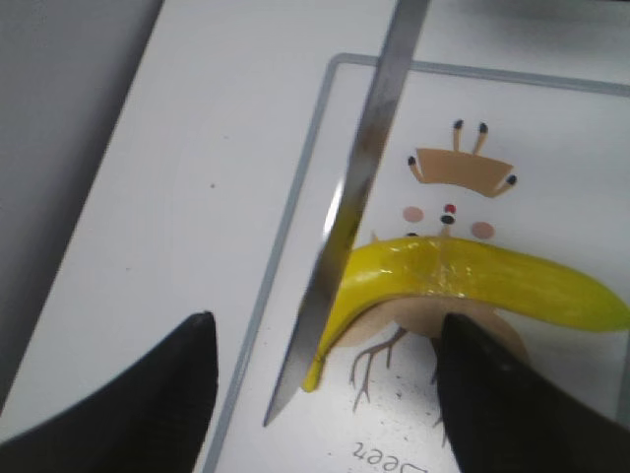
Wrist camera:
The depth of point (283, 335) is 0.309 m.
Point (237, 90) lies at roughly 0.356 m from the camera.
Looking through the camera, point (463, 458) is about 0.103 m away.
